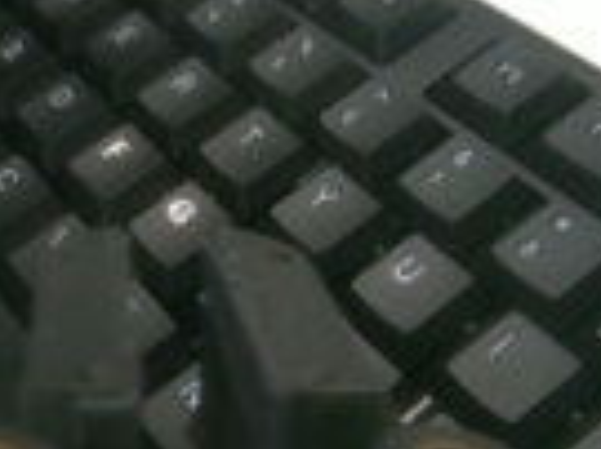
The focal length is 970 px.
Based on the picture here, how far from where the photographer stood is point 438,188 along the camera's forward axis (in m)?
0.163

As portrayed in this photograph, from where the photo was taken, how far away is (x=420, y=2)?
7.42 inches

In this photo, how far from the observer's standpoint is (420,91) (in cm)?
18.1

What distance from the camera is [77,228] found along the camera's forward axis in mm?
164

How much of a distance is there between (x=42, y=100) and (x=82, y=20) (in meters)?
0.023

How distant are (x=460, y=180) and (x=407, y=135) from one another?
1.3 cm

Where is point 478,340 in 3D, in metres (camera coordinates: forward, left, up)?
(0.147, -0.024, -0.017)

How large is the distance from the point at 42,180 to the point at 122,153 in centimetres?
1.8

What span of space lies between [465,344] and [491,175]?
3.0cm

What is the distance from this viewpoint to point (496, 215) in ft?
0.535

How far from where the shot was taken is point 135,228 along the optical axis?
16.2 centimetres

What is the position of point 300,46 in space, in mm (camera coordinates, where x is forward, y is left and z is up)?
(184, 1, 33)

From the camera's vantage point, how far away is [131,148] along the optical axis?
0.173m

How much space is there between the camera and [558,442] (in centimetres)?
14.0

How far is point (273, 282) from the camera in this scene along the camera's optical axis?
9.5cm

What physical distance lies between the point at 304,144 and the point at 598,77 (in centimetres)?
5.0

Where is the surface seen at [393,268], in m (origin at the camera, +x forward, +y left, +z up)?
(0.155, -0.013, -0.007)

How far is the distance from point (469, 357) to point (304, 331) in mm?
65
